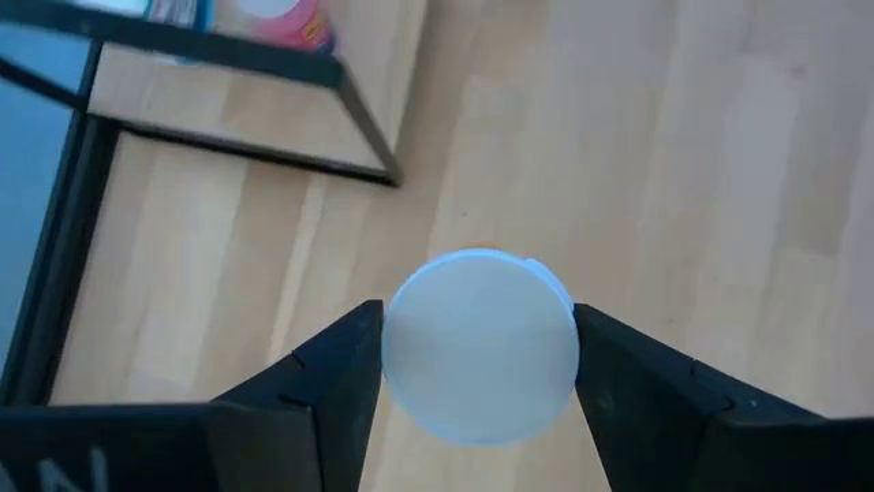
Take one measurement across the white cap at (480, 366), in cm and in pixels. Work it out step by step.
Real size ≈ 4.3 cm
Endpoints: (480, 249), (480, 443)
Size in the image = 443 - 249 = 194 px
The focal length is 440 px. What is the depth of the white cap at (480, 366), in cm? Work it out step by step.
Distance = focal length × real size / size in the image = 440 × 4.3 / 194 = 9.8 cm
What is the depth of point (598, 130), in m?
0.316
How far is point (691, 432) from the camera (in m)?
0.063
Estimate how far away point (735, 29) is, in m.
0.317
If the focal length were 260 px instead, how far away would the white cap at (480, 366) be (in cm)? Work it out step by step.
Distance = focal length × real size / size in the image = 260 × 4.3 / 194 = 5.8 cm
